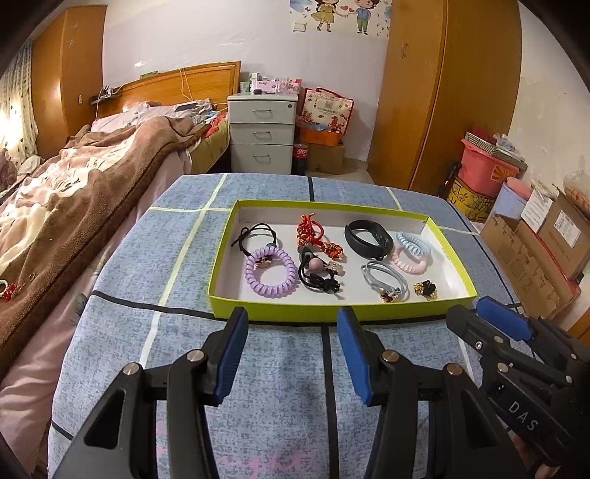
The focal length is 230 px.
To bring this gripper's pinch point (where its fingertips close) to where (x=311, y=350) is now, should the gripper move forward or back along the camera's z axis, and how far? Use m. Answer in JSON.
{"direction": "forward", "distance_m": 0.046}

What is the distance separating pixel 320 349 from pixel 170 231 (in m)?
0.232

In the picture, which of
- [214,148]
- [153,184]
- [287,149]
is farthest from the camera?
[287,149]

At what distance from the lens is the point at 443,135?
778 mm

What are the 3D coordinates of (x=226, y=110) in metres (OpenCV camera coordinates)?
(-0.437, -0.970, 1.269)

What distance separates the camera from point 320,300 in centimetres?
21.3

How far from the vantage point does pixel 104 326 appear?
0.517 ft

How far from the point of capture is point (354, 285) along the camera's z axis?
0.229m

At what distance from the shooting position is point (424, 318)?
7.94 inches

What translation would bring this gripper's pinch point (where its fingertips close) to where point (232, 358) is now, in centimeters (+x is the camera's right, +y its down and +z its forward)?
(-2.5, 1.0, -4.3)

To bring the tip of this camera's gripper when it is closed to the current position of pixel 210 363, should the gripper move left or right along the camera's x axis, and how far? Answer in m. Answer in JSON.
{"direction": "left", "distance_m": 0.031}

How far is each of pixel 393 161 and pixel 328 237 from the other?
1.181 m

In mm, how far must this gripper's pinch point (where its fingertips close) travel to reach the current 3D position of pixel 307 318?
61

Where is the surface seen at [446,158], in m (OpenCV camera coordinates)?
(0.763, -0.466, 0.852)

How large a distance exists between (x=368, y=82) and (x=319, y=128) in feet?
1.867

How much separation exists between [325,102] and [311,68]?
0.320 meters

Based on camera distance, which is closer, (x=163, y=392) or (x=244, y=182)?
(x=163, y=392)

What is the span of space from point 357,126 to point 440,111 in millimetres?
892

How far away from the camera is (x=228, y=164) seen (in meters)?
1.333

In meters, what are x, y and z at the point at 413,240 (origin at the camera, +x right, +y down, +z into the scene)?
(0.172, -0.019, 0.287)

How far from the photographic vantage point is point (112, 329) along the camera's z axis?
0.519 ft

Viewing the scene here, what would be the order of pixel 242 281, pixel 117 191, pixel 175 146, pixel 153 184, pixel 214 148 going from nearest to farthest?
pixel 242 281 → pixel 117 191 → pixel 153 184 → pixel 175 146 → pixel 214 148

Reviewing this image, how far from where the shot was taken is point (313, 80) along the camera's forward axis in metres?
1.292

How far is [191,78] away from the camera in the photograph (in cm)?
117.8

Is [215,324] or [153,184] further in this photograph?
[153,184]

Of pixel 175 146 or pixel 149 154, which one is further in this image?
pixel 175 146

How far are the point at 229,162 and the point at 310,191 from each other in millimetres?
1152
